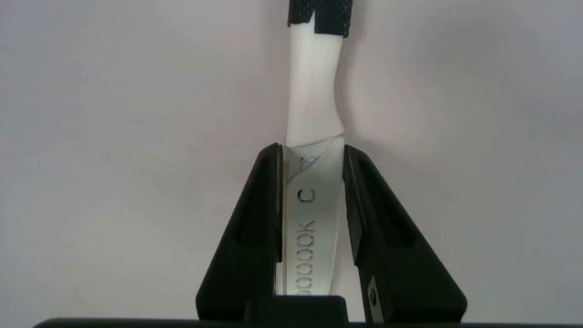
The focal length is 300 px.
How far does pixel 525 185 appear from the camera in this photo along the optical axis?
0.16m

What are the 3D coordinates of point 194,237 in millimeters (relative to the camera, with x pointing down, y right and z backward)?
(41, -52, -164)

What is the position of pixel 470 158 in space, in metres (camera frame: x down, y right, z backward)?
(-0.002, 0.095, -0.155)

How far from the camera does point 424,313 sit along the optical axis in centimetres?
6.5

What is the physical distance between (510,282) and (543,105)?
3.82 inches

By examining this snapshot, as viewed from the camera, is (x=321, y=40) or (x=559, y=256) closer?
(x=321, y=40)

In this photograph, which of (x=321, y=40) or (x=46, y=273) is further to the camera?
(x=46, y=273)

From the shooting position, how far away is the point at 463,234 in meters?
0.16

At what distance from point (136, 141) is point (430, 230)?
6.48 inches

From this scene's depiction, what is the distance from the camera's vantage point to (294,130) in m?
0.11

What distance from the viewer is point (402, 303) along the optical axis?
6.6 centimetres

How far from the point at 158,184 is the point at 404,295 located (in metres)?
0.14

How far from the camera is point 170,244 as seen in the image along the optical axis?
0.17m

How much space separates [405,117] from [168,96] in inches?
4.74

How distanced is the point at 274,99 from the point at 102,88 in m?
0.09

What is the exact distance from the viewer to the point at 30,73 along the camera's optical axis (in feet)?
0.50

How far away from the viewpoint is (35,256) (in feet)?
0.55

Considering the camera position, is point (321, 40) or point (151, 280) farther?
point (151, 280)

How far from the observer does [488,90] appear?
14.4cm

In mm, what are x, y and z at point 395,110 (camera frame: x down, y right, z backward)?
(-26, 53, -149)
